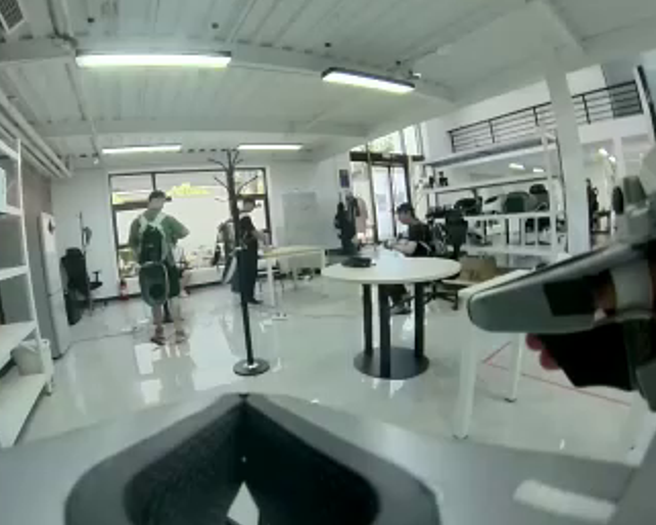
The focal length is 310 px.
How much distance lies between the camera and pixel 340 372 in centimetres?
216.5

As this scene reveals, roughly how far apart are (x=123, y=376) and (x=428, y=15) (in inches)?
156.01

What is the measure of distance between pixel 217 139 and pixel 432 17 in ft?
11.448

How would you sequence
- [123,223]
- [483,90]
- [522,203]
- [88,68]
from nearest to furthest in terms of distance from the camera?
[88,68] → [522,203] → [483,90] → [123,223]

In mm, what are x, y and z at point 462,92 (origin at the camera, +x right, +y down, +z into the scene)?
(2009, -2361, 4103)

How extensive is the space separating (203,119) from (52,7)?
8.804 ft

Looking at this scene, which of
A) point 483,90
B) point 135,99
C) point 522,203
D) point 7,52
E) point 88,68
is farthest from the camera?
point 483,90

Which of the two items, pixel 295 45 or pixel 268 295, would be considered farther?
pixel 268 295

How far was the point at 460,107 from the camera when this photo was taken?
14.138 ft

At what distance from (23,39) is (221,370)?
119.70 inches

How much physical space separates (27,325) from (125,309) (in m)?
3.000

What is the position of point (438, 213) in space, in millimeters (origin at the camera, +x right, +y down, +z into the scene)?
(1551, -672, 4352)

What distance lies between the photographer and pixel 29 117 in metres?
2.354

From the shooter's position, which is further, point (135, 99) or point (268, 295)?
point (268, 295)

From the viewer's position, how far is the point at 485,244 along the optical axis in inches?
161.92

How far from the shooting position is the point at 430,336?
2767 millimetres

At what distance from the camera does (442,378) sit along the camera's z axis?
1999 millimetres

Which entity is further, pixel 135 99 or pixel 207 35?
pixel 135 99

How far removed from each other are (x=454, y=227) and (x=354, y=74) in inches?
74.65

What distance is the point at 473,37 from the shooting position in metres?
2.708

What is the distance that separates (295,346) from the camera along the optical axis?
8.846 feet

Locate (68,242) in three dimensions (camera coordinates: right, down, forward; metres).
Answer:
(-4.192, -0.334, 3.886)

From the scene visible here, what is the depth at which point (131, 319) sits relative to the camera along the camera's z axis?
3566 mm
